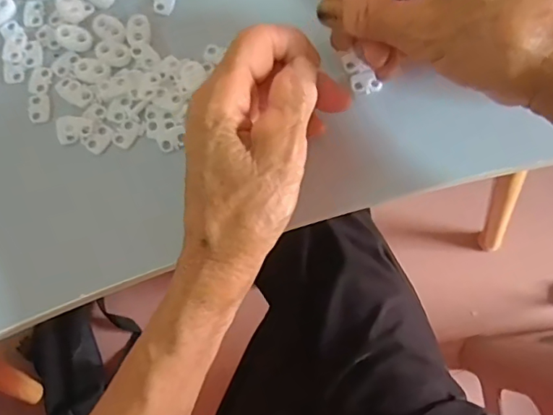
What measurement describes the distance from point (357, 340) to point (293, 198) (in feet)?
0.722

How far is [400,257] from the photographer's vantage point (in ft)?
3.376

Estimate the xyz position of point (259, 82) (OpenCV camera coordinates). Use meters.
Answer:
(-0.008, -0.060, 0.253)

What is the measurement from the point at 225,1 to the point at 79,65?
10.0cm

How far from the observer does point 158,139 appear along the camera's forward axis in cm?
30.4

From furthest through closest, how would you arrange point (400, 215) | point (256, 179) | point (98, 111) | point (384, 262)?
point (400, 215) → point (384, 262) → point (98, 111) → point (256, 179)

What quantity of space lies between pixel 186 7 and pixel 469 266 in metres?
0.843

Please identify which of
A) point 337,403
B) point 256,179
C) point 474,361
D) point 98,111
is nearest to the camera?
point 256,179

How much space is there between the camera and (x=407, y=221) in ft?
3.365

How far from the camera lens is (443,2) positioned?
233mm

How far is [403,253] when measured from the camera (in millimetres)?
1031

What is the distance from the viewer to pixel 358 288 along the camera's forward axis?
1.408 feet

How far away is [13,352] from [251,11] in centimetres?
87.0

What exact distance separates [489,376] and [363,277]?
0.564 metres

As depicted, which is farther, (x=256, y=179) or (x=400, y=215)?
(x=400, y=215)

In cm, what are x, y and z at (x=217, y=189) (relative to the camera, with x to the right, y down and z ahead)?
(-2.6, -0.8, 22.9)

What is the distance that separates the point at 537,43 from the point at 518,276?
2.890ft

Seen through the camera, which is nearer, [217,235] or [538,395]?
[217,235]

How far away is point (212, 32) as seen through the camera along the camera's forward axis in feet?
1.081

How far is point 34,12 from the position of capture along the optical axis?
0.329 m

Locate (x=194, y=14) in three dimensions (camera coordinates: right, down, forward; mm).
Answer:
(-52, -122, 332)

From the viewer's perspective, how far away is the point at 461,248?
1.015 meters

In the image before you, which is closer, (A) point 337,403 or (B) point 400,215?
(A) point 337,403
